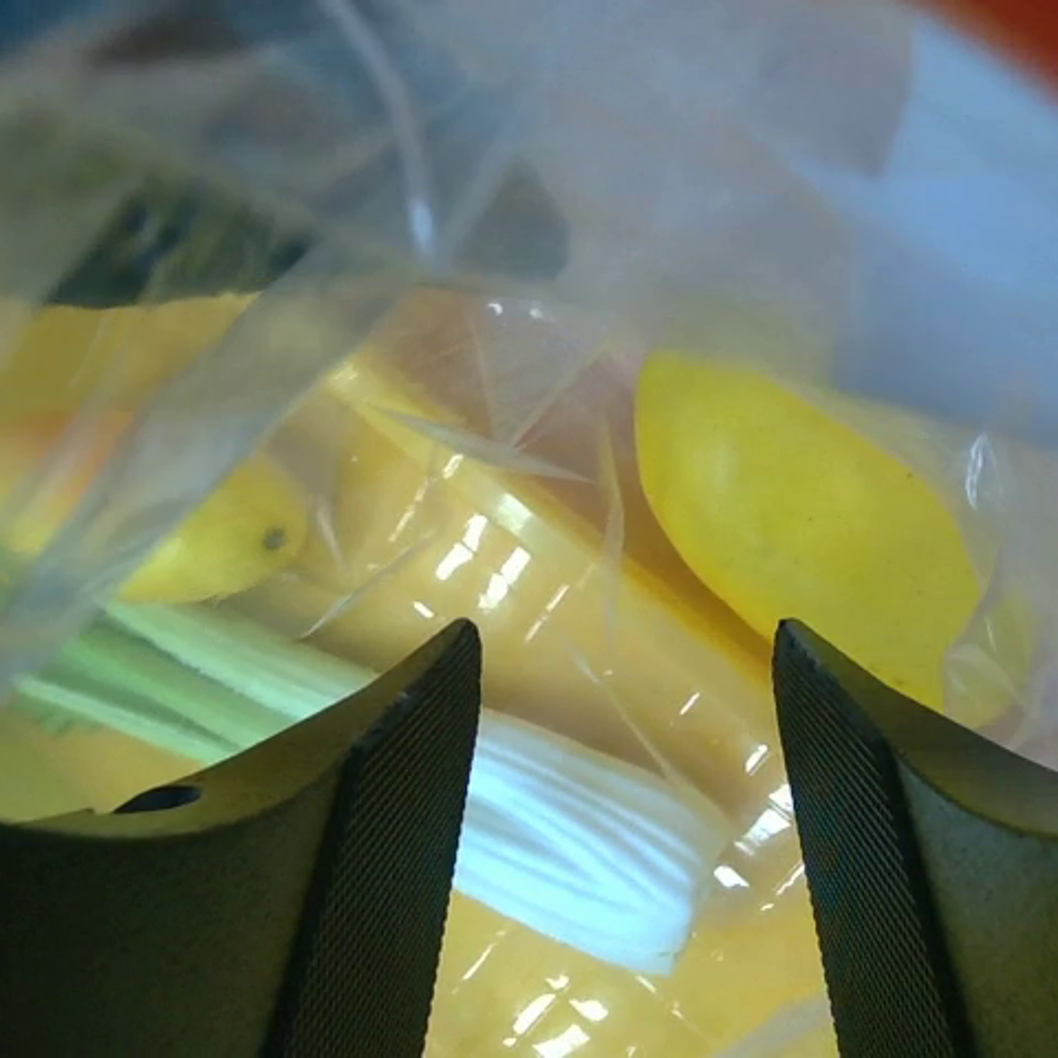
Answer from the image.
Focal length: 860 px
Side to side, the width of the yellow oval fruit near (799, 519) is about 6 cm.
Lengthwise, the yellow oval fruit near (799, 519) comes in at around 11 cm.
